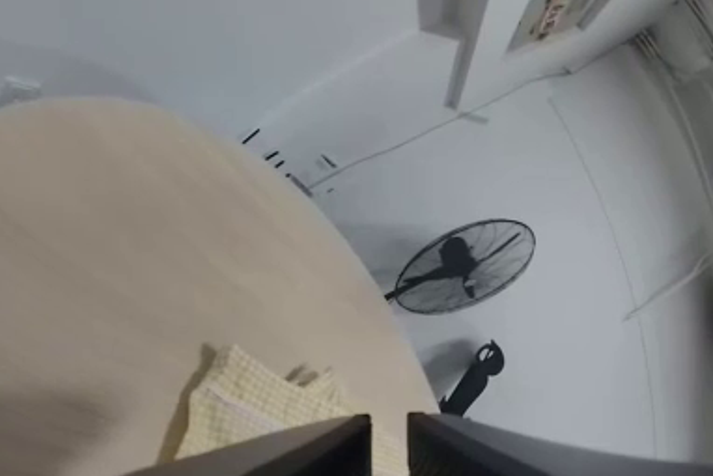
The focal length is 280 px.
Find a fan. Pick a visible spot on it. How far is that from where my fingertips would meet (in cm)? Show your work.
Where the fingertips would meet: at (400, 407), depth ≈ 11.0 cm
Fan: at (478, 258), depth ≈ 135.8 cm
Forward = object depth - fingertip depth = 135.8 - 11.0 = 124.8 cm
Right of the fingertips ≈ 47.8 cm
Down from the fingertips ≈ -15.5 cm
Distance = √(forward² + right² + down²) = √(124.8² + 47.8² + (-15.5)²) = 134.5 cm
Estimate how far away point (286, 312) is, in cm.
32.5
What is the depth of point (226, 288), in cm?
24.9
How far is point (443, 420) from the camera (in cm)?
9.5
